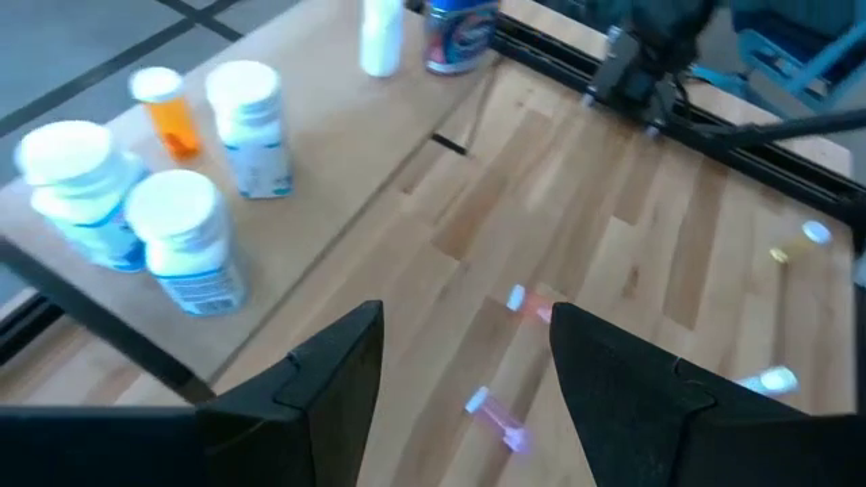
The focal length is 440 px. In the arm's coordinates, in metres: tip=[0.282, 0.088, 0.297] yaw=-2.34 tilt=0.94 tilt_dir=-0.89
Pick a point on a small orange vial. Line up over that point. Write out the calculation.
Small orange vial: at (161, 104)
Going straight down, the gripper lands at: (389, 470)
Error right in the image ≈ -0.171 m
Error up in the image ≈ 0.185 m
Image right, in the arm's axes = (cos(yaw), sin(yaw)) = (cos(-2.34), sin(-2.34)) = (-0.696, -0.718)
Image up, in the arm's axes = (-sin(yaw), cos(yaw)) = (0.718, -0.696)
Move = error right × image right + error up × image up = -0.171 × (-0.696, -0.718) + 0.185 × (0.718, -0.696) = (0.252, -0.006) m
Goal = tip + move = (0.282, 0.088) + (0.252, -0.006) = (0.534, 0.082) m
Distance to move = √(0.252² + (-0.006)²) = 0.252 m
Lined up already (within 0.02 m)? 0.252 ≥ 0.02, so no
